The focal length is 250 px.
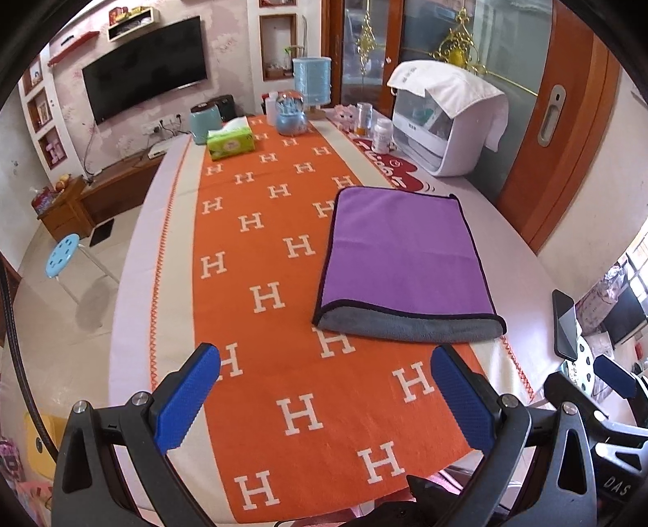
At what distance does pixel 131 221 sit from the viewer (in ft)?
5.289

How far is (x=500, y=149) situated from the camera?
51.0cm

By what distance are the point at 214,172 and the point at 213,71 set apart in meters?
1.742

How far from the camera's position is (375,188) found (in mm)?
535

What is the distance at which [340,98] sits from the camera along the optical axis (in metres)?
1.432

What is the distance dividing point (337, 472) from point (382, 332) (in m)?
0.190

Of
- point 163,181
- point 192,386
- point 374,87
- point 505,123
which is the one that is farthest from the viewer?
point 374,87

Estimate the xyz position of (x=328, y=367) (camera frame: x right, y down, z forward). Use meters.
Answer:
(0.006, 0.131, 0.298)

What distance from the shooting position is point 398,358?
0.305m

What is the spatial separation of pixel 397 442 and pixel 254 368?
0.204 m

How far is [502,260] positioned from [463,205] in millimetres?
174

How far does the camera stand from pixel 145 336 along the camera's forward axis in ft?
1.014

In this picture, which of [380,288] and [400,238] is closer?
[380,288]

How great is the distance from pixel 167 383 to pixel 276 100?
0.818 meters

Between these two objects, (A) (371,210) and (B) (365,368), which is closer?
(B) (365,368)

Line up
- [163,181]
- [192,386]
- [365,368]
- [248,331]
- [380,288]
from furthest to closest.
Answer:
[163,181] > [380,288] > [248,331] > [365,368] > [192,386]

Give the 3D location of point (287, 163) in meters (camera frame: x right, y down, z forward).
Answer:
(-0.094, -0.262, 0.616)

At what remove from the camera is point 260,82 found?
165.1 centimetres

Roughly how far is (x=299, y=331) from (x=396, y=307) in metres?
0.142

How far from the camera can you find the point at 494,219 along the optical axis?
509 millimetres

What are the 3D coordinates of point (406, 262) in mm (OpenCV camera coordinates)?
(138, -2, 403)

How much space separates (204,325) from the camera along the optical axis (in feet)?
1.079

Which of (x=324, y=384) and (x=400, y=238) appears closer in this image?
(x=324, y=384)
